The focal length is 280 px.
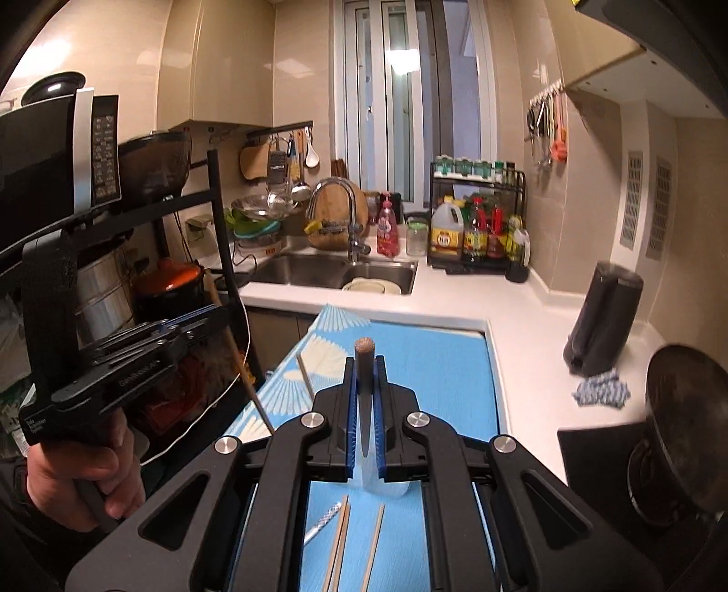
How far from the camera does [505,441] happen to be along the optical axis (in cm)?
6.3

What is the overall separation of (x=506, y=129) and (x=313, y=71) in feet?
3.08

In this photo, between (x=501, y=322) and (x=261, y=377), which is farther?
(x=261, y=377)

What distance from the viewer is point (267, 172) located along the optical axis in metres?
1.26

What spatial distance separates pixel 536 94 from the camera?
680 mm

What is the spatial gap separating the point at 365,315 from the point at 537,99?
1005 mm

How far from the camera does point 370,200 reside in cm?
124.2

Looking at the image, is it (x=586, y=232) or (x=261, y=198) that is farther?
(x=261, y=198)

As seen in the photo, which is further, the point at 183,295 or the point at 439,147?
the point at 439,147

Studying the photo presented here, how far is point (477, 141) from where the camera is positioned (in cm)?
107.5

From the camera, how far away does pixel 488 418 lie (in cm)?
48.5

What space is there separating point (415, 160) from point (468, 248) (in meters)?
0.51

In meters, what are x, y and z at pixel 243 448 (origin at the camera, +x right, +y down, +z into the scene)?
(-0.034, 0.042, 0.064)

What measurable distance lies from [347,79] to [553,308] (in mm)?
1373

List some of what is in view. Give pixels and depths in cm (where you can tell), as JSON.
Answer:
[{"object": "black cylinder", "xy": [600, 318], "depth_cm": 40.8}, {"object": "metal utensil handle", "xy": [324, 523], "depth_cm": 31.1}, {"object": "clear container", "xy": [382, 482]}, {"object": "chopstick", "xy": [305, 375], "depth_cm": 60.2}, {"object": "dark pan", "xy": [683, 410]}, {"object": "microwave", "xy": [54, 150]}]

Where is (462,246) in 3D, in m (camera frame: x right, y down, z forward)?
(0.392, -0.205, 1.050)

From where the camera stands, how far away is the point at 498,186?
0.97 m

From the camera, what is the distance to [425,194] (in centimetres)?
124.4
